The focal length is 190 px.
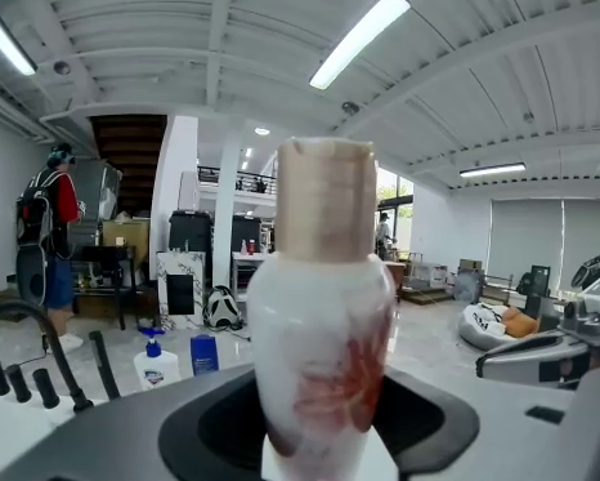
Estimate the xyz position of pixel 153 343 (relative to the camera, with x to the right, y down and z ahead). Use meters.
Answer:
(-0.311, 0.201, 0.324)

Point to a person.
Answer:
[57,235]

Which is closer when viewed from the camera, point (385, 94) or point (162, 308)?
point (162, 308)

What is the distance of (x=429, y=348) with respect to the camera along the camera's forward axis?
5.165 feet

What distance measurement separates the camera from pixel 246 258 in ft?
7.757

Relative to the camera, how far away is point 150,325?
5.655 feet

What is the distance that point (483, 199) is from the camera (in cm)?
388.8

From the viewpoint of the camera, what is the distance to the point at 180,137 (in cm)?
277.1

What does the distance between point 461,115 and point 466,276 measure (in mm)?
3598

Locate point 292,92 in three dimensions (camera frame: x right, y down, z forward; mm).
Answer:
(-128, -1926, 2274)

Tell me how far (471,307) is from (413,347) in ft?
4.082

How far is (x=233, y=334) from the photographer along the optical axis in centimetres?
186.7

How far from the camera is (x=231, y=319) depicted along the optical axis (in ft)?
6.799

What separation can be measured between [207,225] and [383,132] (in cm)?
307.6

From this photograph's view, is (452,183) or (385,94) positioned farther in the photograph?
(452,183)

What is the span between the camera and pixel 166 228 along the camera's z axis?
105.57 inches

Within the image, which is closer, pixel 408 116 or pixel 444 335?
pixel 444 335

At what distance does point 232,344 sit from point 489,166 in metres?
4.631
